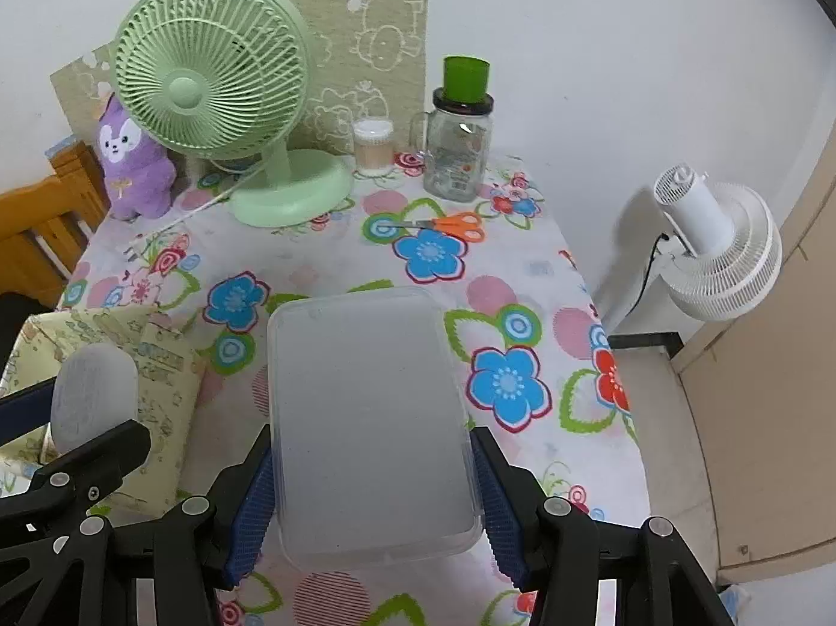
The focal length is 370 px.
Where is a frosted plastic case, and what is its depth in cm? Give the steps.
Pixel: (371, 439)
Edges: (272, 441), (465, 414)
Span in the image = √((465 - 272)² + (441 - 414)²) = 195 px
Real span ≈ 5.5 cm
Distance = focal length × real span / span in the image = 370 × 5.5 / 195 = 10.4 cm
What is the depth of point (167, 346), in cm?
26.3
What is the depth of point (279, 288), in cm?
38.3
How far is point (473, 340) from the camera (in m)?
0.34
